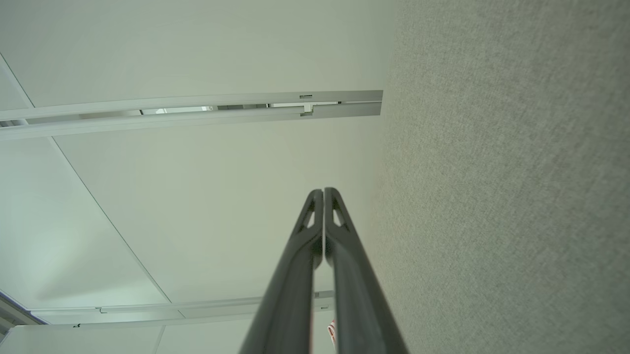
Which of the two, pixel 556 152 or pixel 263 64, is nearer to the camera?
pixel 556 152

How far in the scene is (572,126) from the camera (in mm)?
110

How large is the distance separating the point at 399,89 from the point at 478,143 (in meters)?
0.162

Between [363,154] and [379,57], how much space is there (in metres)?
0.292

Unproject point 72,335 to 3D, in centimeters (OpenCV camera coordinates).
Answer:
(-128.8, 85.3, 120.7)

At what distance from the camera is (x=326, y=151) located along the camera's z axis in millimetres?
784

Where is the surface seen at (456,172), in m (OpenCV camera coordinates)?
(0.115, -0.002, 0.196)

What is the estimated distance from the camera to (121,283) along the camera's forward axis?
1.130 meters

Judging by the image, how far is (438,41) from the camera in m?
0.214

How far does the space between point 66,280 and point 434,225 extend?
162.1cm

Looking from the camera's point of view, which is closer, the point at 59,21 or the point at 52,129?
the point at 59,21

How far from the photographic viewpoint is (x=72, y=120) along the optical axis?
0.687m

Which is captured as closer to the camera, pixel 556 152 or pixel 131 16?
pixel 556 152

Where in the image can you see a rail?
(197, 110)

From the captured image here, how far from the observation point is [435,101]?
0.220m

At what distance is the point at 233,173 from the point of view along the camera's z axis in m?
0.817

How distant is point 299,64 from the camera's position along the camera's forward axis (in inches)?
25.04

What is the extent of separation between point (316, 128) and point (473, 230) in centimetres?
59.8
